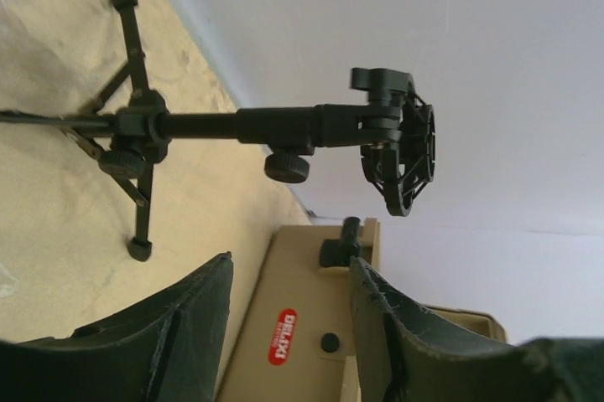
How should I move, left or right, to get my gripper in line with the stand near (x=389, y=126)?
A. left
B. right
B. right
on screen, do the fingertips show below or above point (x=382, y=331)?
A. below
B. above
B. above
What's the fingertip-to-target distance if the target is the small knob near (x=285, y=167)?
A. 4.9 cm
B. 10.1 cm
A. 4.9 cm
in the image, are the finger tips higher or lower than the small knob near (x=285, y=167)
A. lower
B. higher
A. lower
